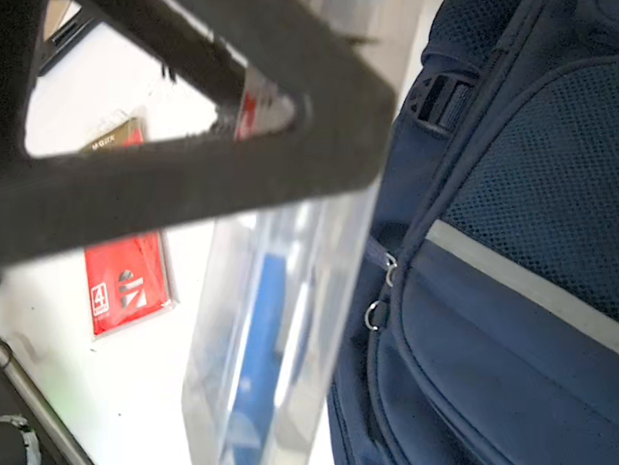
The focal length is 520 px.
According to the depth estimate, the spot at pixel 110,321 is 39.0 cm from the camera.
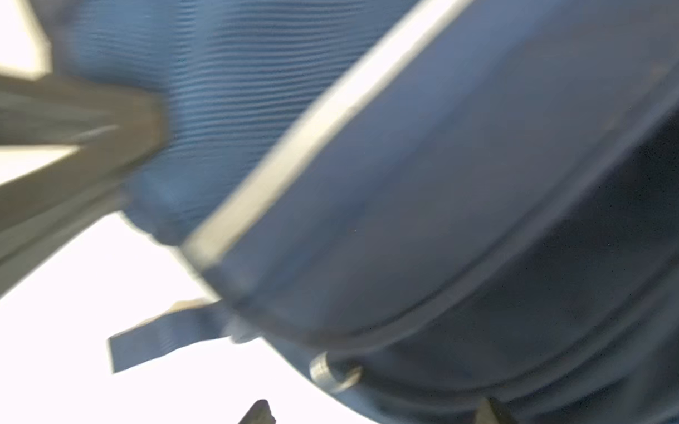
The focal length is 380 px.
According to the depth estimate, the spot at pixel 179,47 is 11.6 cm from the camera.
